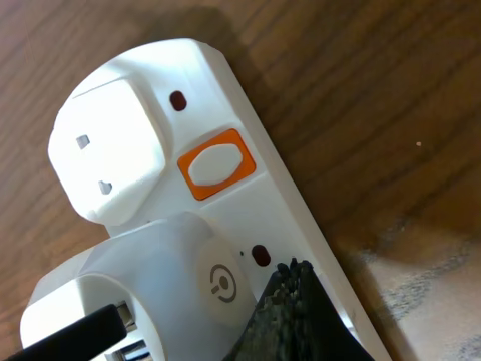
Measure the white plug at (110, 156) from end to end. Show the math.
Physical size ≈ 4.5 cm
Edge pixels: (79, 95), (137, 210)
Size in pixels = sqrt((137 - 79)^2 + (210 - 95)^2) = 129 px
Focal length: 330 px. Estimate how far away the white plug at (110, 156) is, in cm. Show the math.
Distance from the camera = focal length * physical size / size in pixels = 330 * 4.5 / 129 = 11.5 cm
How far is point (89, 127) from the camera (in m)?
0.11
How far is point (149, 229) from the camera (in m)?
0.08
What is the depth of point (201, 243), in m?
0.08
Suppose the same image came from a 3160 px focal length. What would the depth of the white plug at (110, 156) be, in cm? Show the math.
Distance from the camera = focal length * physical size / size in pixels = 3160 * 4.5 / 129 = 110.2 cm
